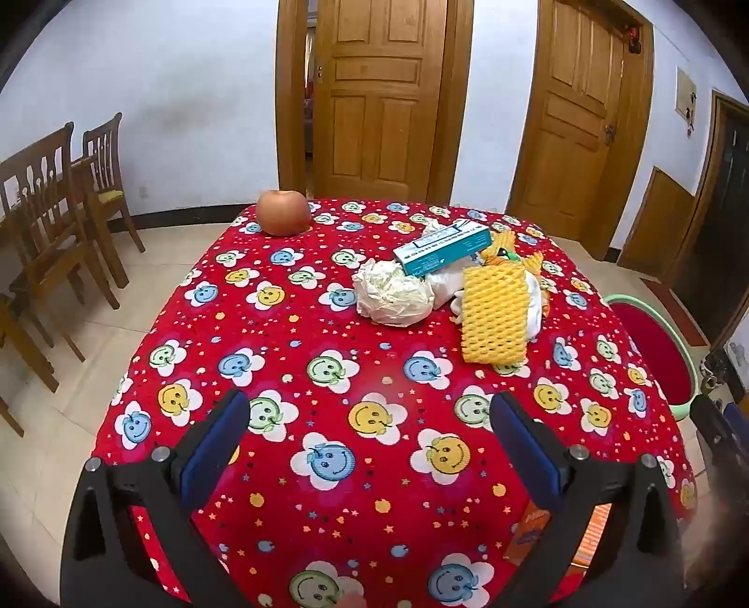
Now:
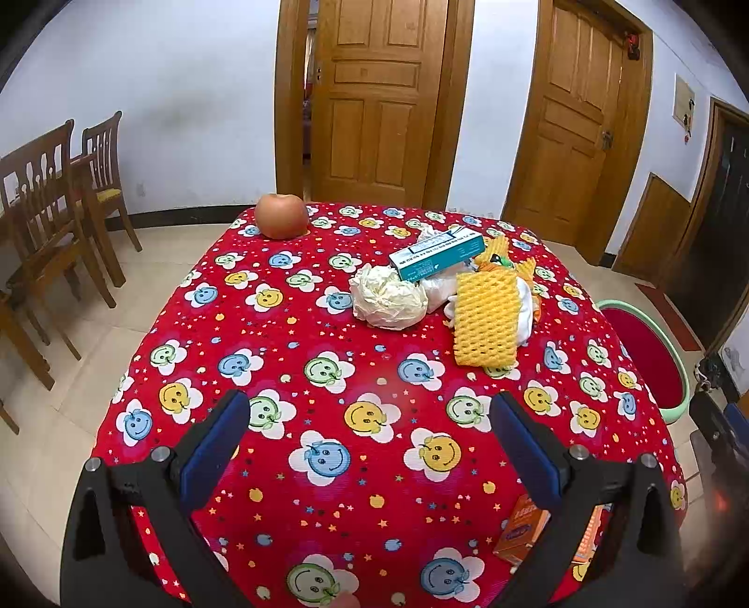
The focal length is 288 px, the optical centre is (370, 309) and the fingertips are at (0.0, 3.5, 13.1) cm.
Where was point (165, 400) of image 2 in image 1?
[164, 401]
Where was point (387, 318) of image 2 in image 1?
[392, 315]
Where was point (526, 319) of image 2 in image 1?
[535, 314]
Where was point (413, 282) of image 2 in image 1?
[418, 277]
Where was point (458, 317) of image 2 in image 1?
[465, 313]
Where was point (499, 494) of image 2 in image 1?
[509, 497]
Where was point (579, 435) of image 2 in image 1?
[590, 434]
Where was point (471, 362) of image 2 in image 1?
[479, 359]
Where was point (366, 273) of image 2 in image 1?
[370, 269]
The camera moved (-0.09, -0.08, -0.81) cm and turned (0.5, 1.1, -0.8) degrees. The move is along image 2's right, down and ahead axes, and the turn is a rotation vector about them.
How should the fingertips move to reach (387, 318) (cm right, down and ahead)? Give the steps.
Same point in image 1: (392, 315)
Lens distortion: small
Without the rotation = (392, 315) rotated by (-0.5, -1.1, 0.8) degrees = (386, 318)
Disparity in x = 386 - 387 = -1 px, too small to triangulate
Estimated depth ≈ 24.2 cm
Right of the camera = (x - centre x) · depth / focal length = (387 - 370) · 24.2 / 288 = 1.4 cm
Down from the camera = (y - centre y) · depth / focal length = (318 - 309) · 24.2 / 288 = 0.8 cm
From the fingertips = (right, down, depth) - fingertips = (1.4, 0.8, 24.2) - (0.0, 3.5, 13.1) = (1.4, -2.7, 11.1) cm
Between the fingers? no
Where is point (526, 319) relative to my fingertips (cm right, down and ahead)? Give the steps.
Same point in image 1: (535, 314)
Lens distortion: too large to triangulate
Estimated depth ≈ 23.6 cm
Right of the camera ≈ 14.3 cm
Down from the camera ≈ 0.9 cm
From the fingertips = (right, down, depth) - fingertips = (14.3, 0.9, 23.6) - (0.0, 3.5, 13.1) = (14.3, -2.6, 10.5) cm
Between the fingers? no
